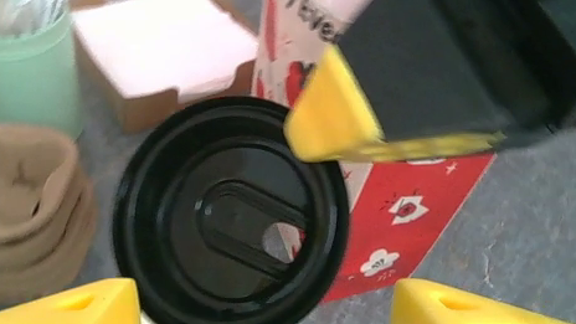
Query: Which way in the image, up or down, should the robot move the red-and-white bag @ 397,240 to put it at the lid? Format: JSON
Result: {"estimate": "up"}
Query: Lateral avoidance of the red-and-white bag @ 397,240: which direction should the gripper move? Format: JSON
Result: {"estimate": "left"}
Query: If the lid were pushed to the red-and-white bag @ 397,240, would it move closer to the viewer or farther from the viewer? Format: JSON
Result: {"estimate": "farther"}
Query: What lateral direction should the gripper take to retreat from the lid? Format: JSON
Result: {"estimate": "right"}
